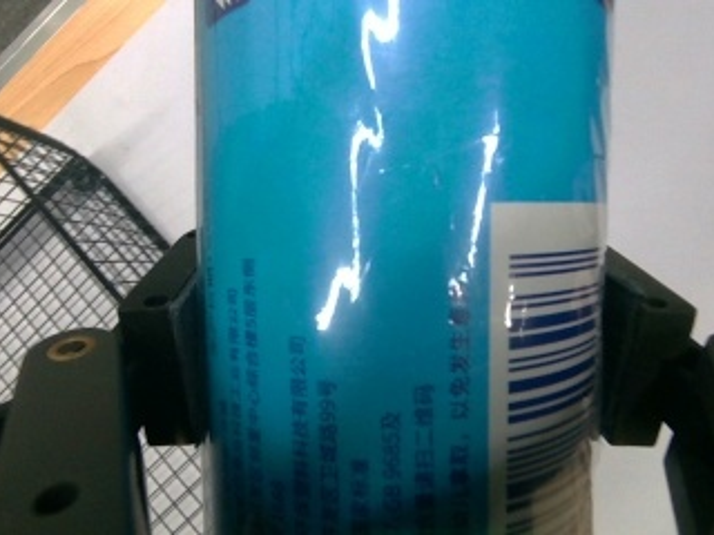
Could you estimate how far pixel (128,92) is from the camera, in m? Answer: 0.313 m
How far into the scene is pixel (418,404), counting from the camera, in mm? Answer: 62 mm
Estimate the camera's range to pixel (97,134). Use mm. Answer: 314 mm
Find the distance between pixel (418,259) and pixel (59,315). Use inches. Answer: 12.3 in
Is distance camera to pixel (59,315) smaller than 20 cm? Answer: no
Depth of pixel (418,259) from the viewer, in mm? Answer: 61 mm
